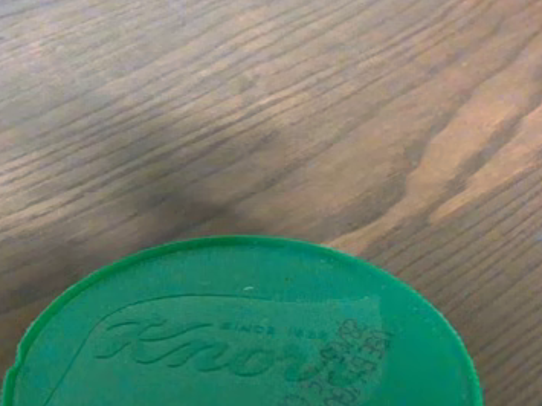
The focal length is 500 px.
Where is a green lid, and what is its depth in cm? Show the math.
Pixel: (243, 402)
Opposite edges: (3, 391), (480, 391)
Apparent size = 480 - 3 = 477 px
Physical size ≈ 6.7 cm
Depth = focal length · physical size / apparent size = 500 · 6.7 / 477 = 7.0 cm
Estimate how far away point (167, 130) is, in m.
0.219
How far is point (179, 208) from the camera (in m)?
0.202
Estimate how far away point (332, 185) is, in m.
0.210
